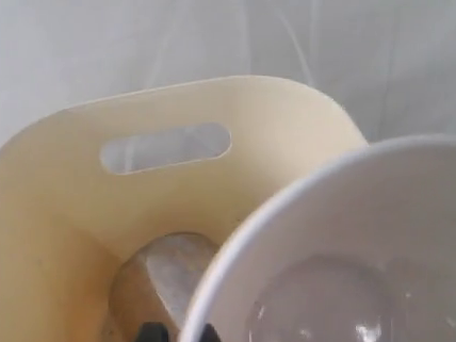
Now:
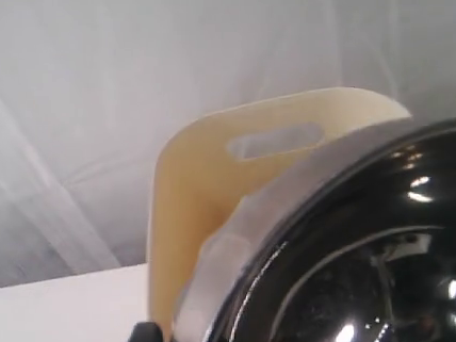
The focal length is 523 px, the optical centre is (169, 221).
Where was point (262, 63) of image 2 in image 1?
[148, 45]
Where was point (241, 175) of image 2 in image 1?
[124, 195]
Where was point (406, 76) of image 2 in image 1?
[328, 73]
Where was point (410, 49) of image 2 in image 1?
[334, 37]
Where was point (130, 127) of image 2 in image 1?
out of view
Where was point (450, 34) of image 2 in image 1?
[381, 19]
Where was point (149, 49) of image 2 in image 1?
out of view
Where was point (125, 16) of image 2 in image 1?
out of view
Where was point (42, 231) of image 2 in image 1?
out of view
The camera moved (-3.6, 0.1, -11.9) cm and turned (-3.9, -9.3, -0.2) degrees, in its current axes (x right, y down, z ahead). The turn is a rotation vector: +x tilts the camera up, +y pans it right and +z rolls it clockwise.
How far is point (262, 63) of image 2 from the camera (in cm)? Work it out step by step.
Same point in image 1: (148, 45)
Lens distortion: small
With the camera's turn undone = (148, 45) rotated by (3.9, 9.3, 0.2) degrees = (235, 3)
Shift in y = 3 − 63 = -60 px
Pixels from centre = 3 − 221 = -218 px
Depth = (focal length × move down − pixels from centre × move ahead) ÷ shift = (523 × 0.1 − (-218) × (-11.9)) ÷ (-60) = (52.3 − 2594.2) ÷ (-60) = -2541.9 ÷ (-60) = 42.4 cm
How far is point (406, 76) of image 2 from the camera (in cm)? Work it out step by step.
Same point in image 1: (328, 73)
Lens distortion: small
With the camera's turn undone = (328, 73) rotated by (3.9, 9.3, 0.2) degrees = (432, 23)
Shift in y = 23 − 76 = -53 px
Pixels from centre = 23 − 221 = -198 px
Depth = (focal length × move down − pixels from centre × move ahead) ÷ shift = (523 × 0.1 − (-198) × (-11.9)) ÷ (-53) = (52.3 − 2356.2) ÷ (-53) = -2303.9 ÷ (-53) = 43.5 cm
